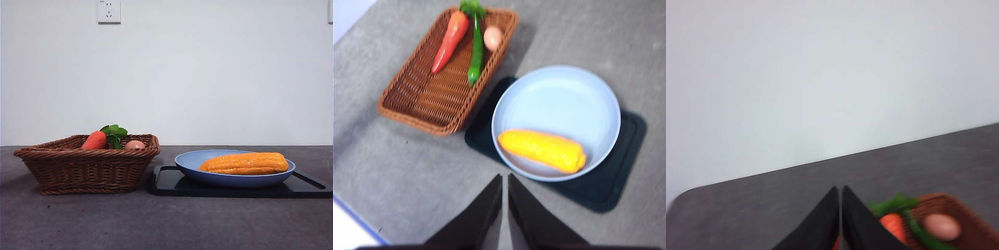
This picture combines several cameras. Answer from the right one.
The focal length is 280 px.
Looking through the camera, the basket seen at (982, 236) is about 0.43 m away.
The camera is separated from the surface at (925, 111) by 0.82 m.
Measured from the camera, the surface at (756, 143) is 0.75 m away.
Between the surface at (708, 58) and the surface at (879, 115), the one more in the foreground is the surface at (708, 58).
